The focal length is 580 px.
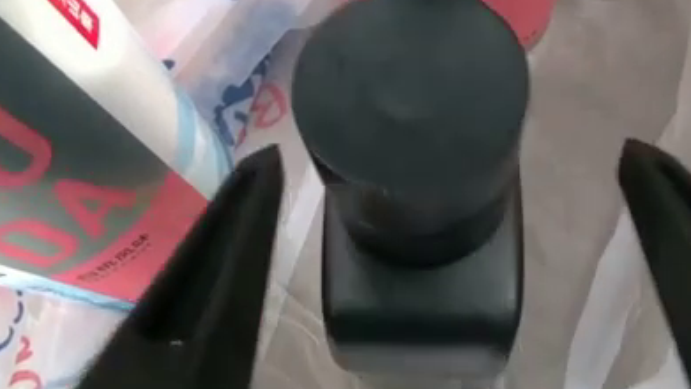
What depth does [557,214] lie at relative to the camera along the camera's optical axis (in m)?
0.208

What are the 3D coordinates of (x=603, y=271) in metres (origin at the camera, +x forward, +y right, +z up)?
(0.204, 0.095, -0.028)

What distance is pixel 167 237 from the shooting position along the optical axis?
12.6 cm

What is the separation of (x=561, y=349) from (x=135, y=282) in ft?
0.478

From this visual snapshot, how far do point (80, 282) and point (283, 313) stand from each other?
0.333 ft

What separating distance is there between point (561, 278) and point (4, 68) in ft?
0.598

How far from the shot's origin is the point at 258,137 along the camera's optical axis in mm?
227

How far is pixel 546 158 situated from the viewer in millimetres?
214

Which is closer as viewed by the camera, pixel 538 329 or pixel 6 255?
pixel 6 255

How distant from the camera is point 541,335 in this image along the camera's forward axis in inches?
7.92

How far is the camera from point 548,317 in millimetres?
202

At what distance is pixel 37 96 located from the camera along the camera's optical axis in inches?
3.16

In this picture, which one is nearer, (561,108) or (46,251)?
(46,251)

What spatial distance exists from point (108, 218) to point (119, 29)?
0.033 m

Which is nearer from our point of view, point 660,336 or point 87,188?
point 87,188

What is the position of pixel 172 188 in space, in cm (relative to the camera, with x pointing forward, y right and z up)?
(11.9, -3.4, 0.1)

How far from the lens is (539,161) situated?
21.4 centimetres

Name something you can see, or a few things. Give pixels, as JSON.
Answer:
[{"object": "black cap", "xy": [414, 105]}]
